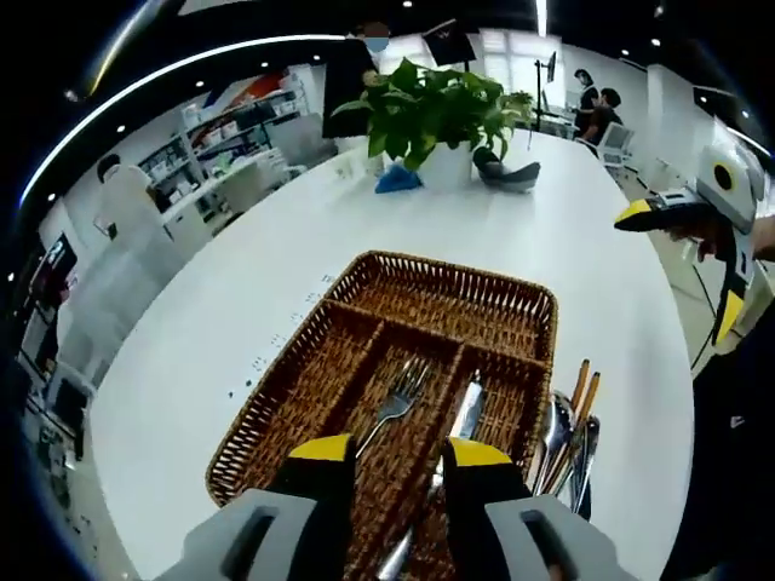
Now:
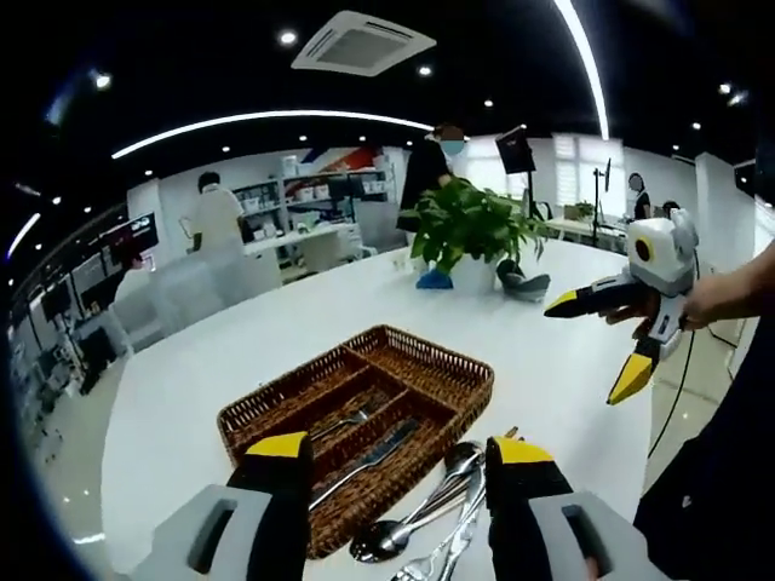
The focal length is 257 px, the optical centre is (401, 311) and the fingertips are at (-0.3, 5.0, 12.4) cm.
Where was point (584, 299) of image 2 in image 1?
[657, 213]
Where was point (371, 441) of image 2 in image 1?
[428, 439]
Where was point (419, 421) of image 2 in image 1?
[482, 386]
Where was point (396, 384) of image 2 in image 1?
[437, 342]
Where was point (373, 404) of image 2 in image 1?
[408, 379]
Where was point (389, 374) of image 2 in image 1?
[413, 327]
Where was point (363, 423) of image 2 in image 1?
[409, 414]
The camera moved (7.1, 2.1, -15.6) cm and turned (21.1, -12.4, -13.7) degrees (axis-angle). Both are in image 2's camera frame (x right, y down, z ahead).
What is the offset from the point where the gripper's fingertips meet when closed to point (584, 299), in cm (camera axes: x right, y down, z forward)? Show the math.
Match in image 1: (657, 213)
Lens distortion: too large to triangulate
Depth ≈ 24.3 cm
Right of the camera ≈ 21.3 cm
Down from the camera ≈ -1.3 cm
From the fingertips = (right, down, depth) - fingertips = (21.3, -1.3, 24.3) - (-0.3, 5.0, 12.4) = (21.6, -6.3, 11.9) cm
If I closed now, would that point be between the fingertips? no
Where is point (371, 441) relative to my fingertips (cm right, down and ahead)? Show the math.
Match in image 1: (428, 439)
Lens distortion: small
With the camera's turn undone = (428, 439) rotated by (-21.1, 12.4, 13.7) degrees = (448, 614)
Shift in y = 614 - 441 = 173 px
Pixels from centre = 614 - 311 = 303 px
Depth = (focal length × move down - pixels from centre × move ahead) / shift = (257 × 2.1 - 303 × (-15.6)) / 173 = (539.7 - (-4726.8)) / 173 = 5266.5 / 173 = 30.4 cm
Right of the camera ≈ -3.9 cm
Down from the camera ≈ 17.0 cm
From the fingertips = (right, down, depth) - fingertips = (-3.9, 17.0, 30.4) - (-0.3, 5.0, 12.4) = (-3.6, 12.0, 18.0) cm
If I closed now, would that point be between the fingertips? no
